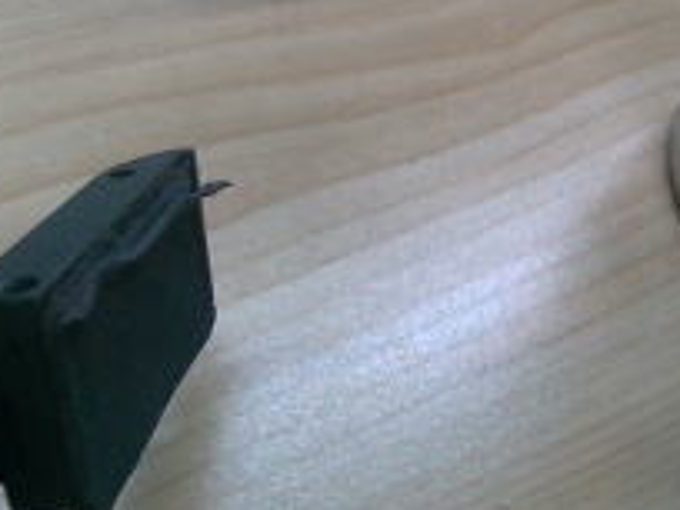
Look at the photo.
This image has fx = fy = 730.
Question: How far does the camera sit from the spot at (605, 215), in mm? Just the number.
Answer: 143

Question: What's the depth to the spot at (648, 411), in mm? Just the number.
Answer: 123

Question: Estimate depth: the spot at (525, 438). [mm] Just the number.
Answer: 120

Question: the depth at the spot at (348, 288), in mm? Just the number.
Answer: 131

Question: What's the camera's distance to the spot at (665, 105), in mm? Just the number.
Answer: 161

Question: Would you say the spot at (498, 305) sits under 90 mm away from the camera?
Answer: no

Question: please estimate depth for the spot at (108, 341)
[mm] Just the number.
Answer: 78

